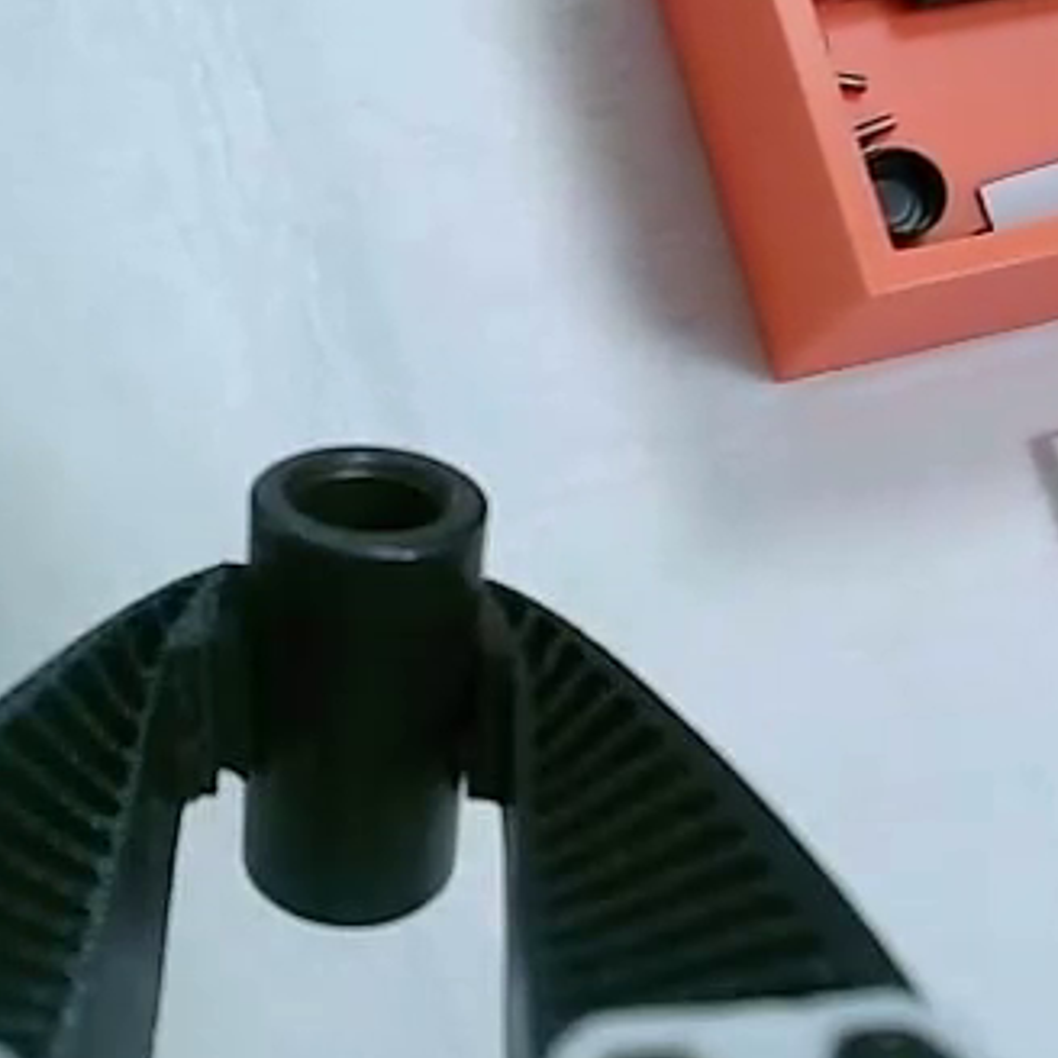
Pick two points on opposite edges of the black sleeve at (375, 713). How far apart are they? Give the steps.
Actual span ≈ 4.7 cm
Opposite edges: (365, 928), (388, 448)
Span in pixels = √((388 − 365)² + (928 − 448)²) = 481 px
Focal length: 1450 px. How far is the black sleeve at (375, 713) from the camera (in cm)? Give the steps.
Distance from the camera = focal length × actual span ÷ span in pixels = 1450 × 4.7 ÷ 481 = 14.2 cm
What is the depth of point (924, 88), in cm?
25.0
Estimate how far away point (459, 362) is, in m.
0.24
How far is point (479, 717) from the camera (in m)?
0.14
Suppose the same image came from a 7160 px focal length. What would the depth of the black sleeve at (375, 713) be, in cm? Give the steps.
Distance from the camera = focal length × actual span ÷ span in pixels = 7160 × 4.7 ÷ 481 = 70.0 cm
